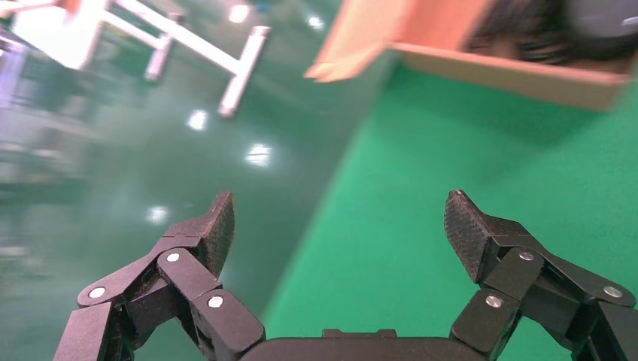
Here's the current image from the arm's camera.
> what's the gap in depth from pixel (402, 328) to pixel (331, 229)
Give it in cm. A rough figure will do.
5 cm
